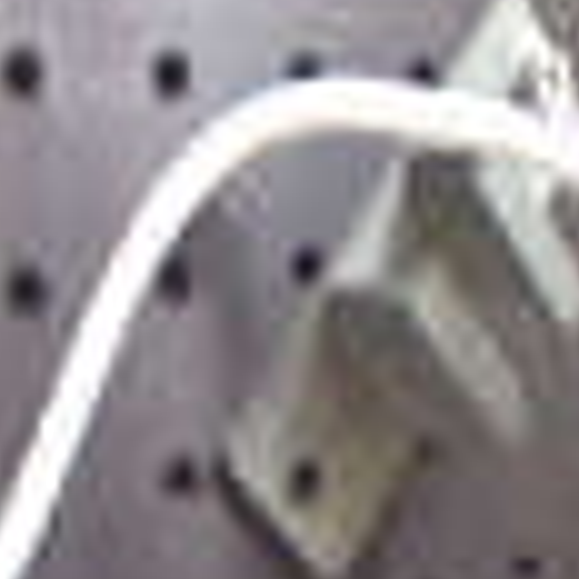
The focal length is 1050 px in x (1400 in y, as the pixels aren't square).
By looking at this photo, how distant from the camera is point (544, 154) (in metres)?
0.14

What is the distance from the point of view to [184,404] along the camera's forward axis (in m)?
0.17

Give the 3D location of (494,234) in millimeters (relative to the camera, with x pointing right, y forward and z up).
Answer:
(34, 173, 7)

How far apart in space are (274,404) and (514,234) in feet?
0.15

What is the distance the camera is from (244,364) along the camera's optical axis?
6.95 inches

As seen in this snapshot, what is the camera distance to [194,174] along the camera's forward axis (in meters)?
0.15

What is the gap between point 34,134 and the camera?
0.514ft

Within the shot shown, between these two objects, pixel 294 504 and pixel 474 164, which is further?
pixel 294 504

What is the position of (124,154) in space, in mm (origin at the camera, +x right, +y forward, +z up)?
(-26, 164, 16)

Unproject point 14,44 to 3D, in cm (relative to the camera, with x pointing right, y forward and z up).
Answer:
(-4.2, 15.4, 2.7)

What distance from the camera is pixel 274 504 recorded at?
0.580 feet

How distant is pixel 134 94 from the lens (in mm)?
164

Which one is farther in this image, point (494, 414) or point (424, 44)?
point (424, 44)

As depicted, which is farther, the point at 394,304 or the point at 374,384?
the point at 374,384

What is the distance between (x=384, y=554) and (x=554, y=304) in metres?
0.05

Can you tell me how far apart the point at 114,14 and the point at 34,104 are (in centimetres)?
1.7

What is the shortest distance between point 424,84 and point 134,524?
0.280ft

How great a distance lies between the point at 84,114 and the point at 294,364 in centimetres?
4.7

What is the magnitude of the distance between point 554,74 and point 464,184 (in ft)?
0.13

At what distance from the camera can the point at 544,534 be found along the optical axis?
212mm

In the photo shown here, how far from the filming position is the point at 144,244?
0.15 meters
